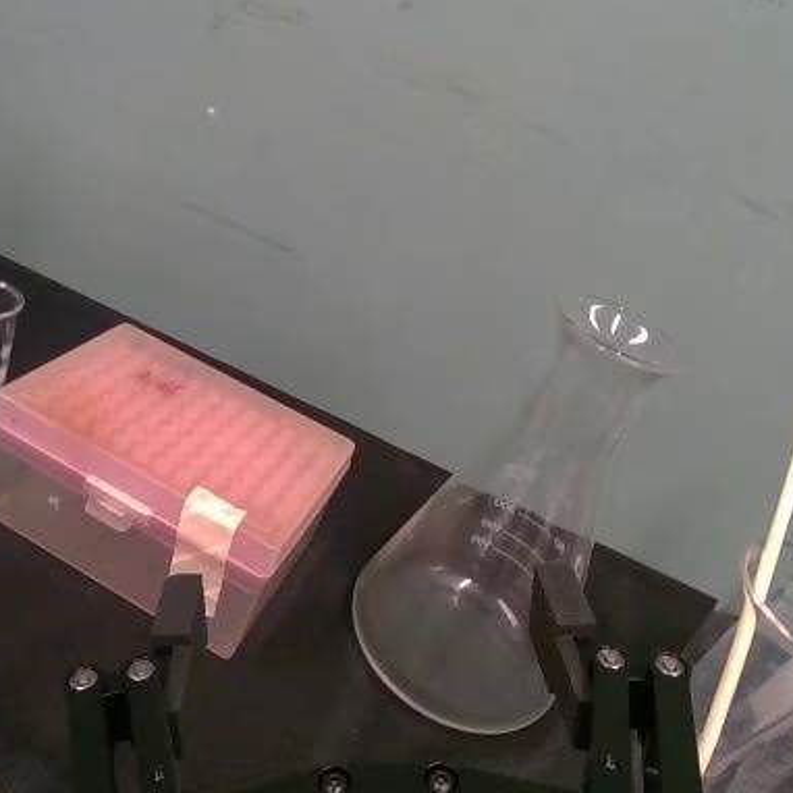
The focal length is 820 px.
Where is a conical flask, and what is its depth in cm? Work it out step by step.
Location: (441, 605)
Edge pixels: (427, 716), (577, 300)
Size in pixels = √((577 - 427)² + (716 - 300)²) = 442 px
Actual size ≈ 15.5 cm
Depth = focal length · actual size / size in pixels = 820 · 15.5 / 442 = 28.8 cm
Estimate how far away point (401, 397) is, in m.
0.722
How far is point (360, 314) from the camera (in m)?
0.709
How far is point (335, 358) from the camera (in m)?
0.731
